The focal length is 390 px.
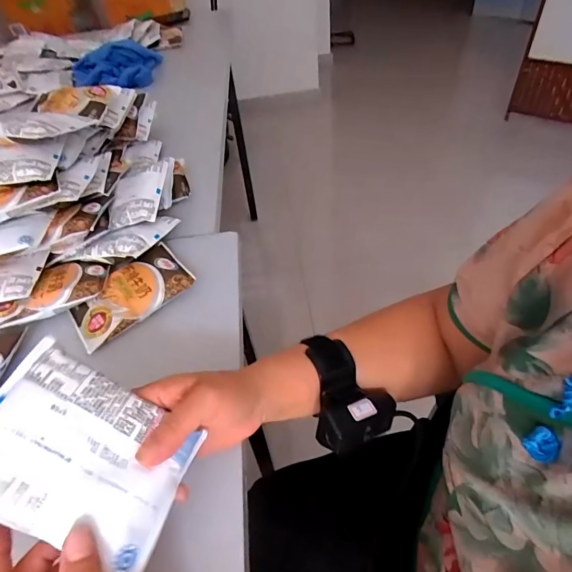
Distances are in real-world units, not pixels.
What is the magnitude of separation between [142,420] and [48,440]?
5.5 cm

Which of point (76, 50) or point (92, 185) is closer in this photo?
point (92, 185)

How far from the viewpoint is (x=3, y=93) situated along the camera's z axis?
0.91 metres

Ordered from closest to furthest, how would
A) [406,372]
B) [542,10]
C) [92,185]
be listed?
[406,372]
[92,185]
[542,10]

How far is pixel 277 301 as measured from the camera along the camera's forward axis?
2265 mm

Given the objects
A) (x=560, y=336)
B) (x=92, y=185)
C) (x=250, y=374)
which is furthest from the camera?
(x=92, y=185)

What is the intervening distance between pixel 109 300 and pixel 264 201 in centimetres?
161.9

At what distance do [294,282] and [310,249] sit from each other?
8.41 inches

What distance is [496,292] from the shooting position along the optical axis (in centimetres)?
27.5

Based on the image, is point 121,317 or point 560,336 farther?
point 121,317

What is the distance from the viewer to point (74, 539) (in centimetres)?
21.7

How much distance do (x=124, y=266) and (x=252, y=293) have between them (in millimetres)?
1722

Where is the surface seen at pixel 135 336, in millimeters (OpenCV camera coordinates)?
(-161, 55, 422)

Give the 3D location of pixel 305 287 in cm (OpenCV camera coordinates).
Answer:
(11.0, 0.8, 226.0)

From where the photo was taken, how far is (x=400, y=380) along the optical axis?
0.36 meters

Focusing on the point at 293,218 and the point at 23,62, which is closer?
the point at 23,62

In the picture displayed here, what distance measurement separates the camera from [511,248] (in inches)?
10.43

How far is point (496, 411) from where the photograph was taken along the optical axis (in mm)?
244

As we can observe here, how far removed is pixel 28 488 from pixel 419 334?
12.39 inches

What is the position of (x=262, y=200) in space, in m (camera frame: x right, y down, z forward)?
(-0.117, -0.430, 1.975)

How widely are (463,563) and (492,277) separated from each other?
187 mm

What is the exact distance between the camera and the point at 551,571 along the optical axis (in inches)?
8.03

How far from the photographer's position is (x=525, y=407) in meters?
0.23
